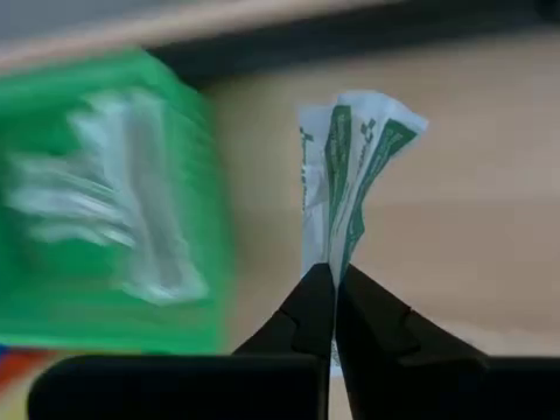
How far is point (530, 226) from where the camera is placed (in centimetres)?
15.1

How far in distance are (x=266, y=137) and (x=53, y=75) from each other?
85 millimetres

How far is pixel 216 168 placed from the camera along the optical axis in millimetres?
181

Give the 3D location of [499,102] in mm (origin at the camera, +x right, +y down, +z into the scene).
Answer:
(85, -42, 142)

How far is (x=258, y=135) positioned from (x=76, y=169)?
97 mm

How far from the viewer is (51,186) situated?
7.91 inches

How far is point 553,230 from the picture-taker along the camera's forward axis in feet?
0.487

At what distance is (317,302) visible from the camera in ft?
0.255

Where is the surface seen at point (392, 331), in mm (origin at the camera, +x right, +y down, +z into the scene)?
(19, 21, 65)

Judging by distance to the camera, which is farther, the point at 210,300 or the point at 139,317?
the point at 139,317

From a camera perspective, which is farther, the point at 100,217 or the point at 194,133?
the point at 100,217

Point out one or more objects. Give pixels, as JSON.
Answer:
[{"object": "thin white strip", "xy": [348, 174]}]

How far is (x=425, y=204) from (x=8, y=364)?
239mm

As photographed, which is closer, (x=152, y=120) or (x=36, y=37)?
(x=152, y=120)

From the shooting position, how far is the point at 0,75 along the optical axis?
20.1cm

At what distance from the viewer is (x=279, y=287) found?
0.645 ft

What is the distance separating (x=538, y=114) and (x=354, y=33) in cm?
7.7

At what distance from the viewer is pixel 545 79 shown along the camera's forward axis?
0.136 metres
